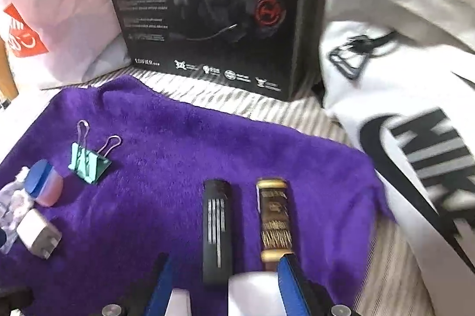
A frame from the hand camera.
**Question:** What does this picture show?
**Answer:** A purple cloth with a teal binder clip, a black stick-like item, a gold-and-brown item and other small things on it, with a black box and white bags around it.

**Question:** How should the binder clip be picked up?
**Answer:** Gently, by its wire handles.

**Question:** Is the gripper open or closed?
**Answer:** The gripper is open.

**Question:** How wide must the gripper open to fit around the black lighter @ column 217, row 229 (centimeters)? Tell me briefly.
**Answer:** Roughly 2.0 cm.

